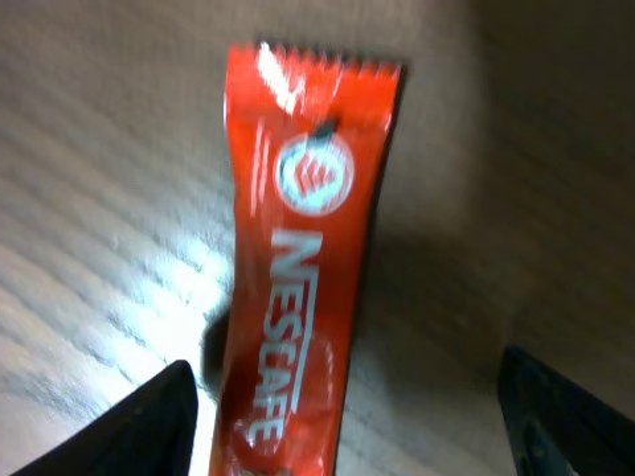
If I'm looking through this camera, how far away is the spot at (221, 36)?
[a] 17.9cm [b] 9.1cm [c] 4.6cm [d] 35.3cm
[b] 9.1cm
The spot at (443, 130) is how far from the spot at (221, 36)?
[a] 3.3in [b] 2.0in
[b] 2.0in
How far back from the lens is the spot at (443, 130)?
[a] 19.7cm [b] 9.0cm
[b] 9.0cm
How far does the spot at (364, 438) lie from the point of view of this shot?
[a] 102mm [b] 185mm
[a] 102mm
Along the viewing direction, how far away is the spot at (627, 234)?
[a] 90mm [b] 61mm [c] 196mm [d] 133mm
[a] 90mm
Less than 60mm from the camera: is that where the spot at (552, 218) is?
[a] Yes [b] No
[b] No
